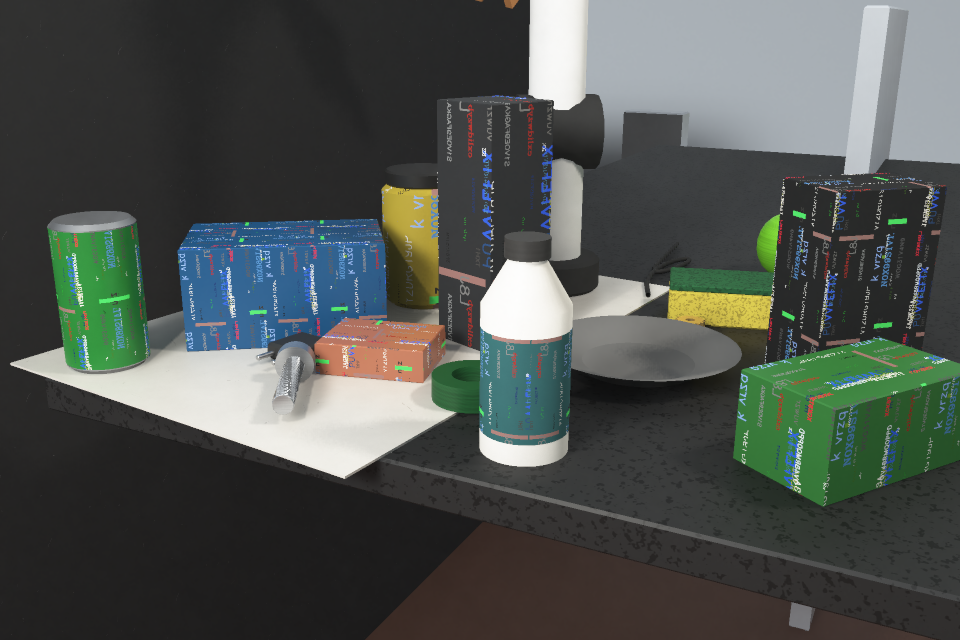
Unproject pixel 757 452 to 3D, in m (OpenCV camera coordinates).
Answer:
(0.177, 0.085, 0.604)

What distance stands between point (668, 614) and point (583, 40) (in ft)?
4.697

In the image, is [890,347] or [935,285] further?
[935,285]

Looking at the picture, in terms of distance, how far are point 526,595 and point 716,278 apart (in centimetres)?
133.1

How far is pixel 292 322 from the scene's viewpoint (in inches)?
32.33

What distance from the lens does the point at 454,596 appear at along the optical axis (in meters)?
2.064

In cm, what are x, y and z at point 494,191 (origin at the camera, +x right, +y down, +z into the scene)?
(1.2, -10.5, 77.0)

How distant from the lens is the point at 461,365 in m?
0.732

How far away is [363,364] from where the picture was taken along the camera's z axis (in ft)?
2.470

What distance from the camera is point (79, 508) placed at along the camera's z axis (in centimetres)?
120.7

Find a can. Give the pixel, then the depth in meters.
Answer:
[99,291], 0.739 meters

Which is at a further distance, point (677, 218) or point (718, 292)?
point (677, 218)

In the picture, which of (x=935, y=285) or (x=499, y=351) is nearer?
(x=499, y=351)

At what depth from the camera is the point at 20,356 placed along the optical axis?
3.598 feet

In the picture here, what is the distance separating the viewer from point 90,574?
1239mm

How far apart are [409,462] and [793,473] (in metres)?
0.241

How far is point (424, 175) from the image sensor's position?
89.5 centimetres

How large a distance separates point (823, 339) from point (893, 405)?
136 millimetres
